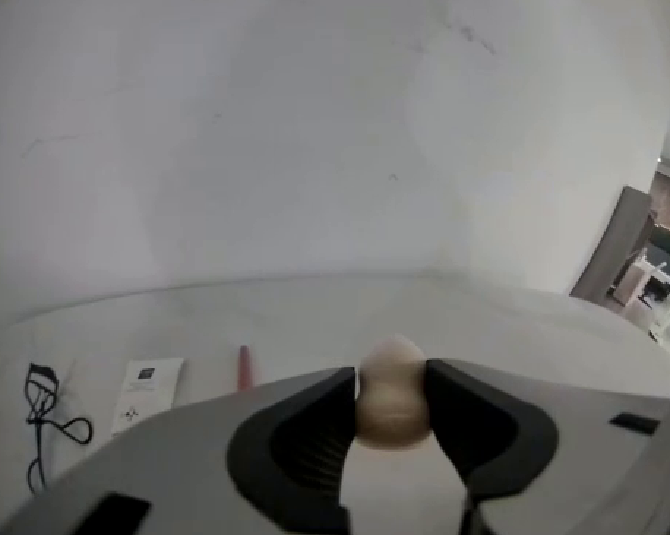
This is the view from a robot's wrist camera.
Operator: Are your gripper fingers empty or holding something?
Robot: Holding something
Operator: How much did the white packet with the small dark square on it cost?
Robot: Can't tell from the photo
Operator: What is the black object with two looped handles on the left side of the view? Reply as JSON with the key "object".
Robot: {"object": "eyelash curler"}
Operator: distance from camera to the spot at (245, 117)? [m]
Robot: Looks like 0.172 m.
